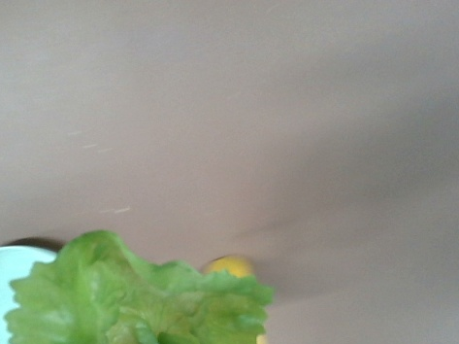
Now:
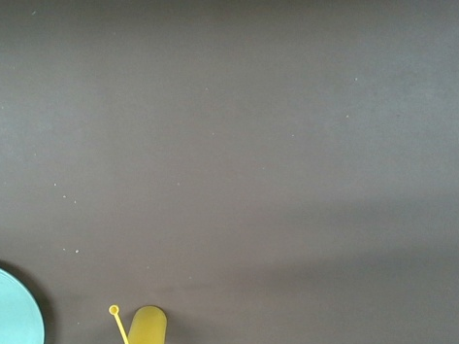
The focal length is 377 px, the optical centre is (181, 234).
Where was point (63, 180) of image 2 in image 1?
[83, 124]
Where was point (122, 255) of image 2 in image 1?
[179, 203]
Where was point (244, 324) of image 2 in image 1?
[346, 259]
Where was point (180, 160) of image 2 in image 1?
[231, 61]
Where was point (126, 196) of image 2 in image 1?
[168, 128]
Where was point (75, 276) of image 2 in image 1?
[127, 240]
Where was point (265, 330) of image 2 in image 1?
[374, 262]
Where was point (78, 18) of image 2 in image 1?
out of view
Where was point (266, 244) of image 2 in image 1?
[367, 152]
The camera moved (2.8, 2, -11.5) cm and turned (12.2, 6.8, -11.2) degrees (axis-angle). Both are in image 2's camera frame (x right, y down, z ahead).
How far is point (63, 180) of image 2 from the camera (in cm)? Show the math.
In image 1: (83, 124)
Lens distortion: small
Corrected for the turn = (83, 124) rotated by (-12.2, -6.8, 11.2) degrees = (55, 184)
Shift in x = 55 - 63 = -8 px, too small to triangulate
Estimated depth: about 50.4 cm
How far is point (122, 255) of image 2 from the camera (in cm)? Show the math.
In image 1: (179, 203)
Lens distortion: small
Corrected for the turn = (179, 203) rotated by (-12.2, -6.8, 11.2) degrees = (132, 279)
Shift in y = 279 - 255 = 24 px
Pixels from centre = 279 - 234 = 45 px
Depth = (focal length * move down - pixels from centre * move ahead) / shift = (377 * 2 - 45 * (-11.5)) / 24 = (754 - (-517.5)) / 24 = 1271.5 / 24 = 53.0 cm
